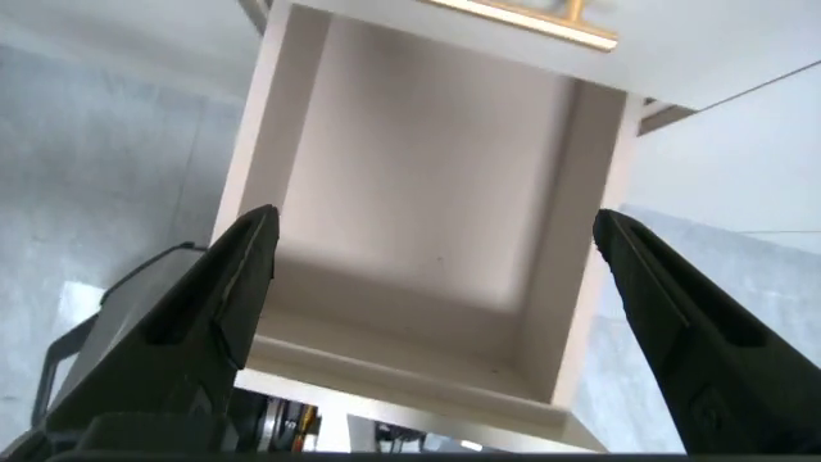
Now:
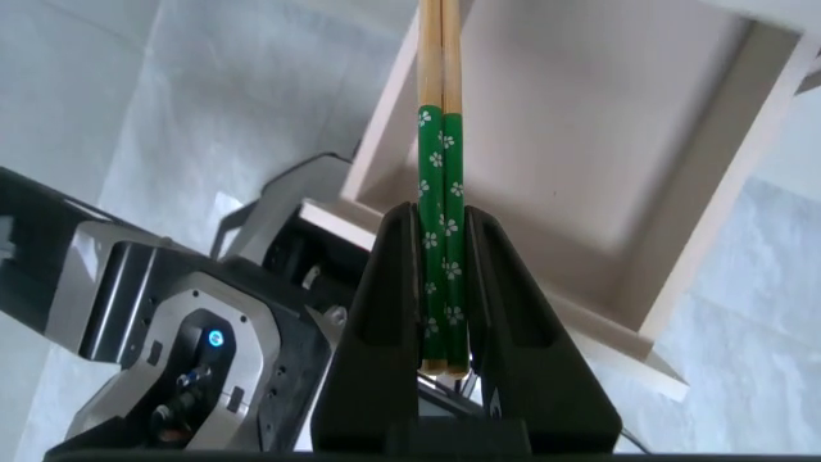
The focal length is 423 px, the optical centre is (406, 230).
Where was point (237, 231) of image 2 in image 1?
[74, 358]
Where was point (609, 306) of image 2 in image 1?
[515, 364]
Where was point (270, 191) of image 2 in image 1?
[114, 298]
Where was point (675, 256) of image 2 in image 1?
[568, 315]
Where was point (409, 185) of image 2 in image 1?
[281, 275]
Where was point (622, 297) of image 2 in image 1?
[525, 355]
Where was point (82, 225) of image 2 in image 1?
out of view
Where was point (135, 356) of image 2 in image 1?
out of view
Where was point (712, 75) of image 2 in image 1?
[559, 123]
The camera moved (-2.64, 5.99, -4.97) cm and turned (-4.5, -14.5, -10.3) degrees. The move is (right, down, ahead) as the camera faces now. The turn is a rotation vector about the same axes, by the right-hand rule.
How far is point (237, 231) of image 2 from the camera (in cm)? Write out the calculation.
In image 1: (74, 358)
Lens distortion: small
Corrected for the turn = (74, 358) rotated by (4.5, 14.5, 10.3) degrees = (213, 264)
Shift in y = 264 - 231 = 33 px
Pixels from centre = 264 - 230 = 34 px
Depth = (focal length · move down - pixels from centre · move ahead) / shift = (423 · 5.99 - 34 · (-4.97)) / 33 = (2533.77 - (-168.98)) / 33 = 2702.75 / 33 = 81.9 cm
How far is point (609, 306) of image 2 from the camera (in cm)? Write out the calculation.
In image 1: (515, 364)
Lens distortion: small
Corrected for the turn = (515, 364) rotated by (4.5, 14.5, 10.3) degrees = (609, 368)
Shift in y = 368 - 306 = 62 px
Pixels from centre = 368 - 230 = 138 px
Depth = (focal length · move down - pixels from centre · move ahead) / shift = (423 · 5.99 - 138 · (-4.97)) / 62 = (2533.77 - (-685.86)) / 62 = 3219.63 / 62 = 51.9 cm
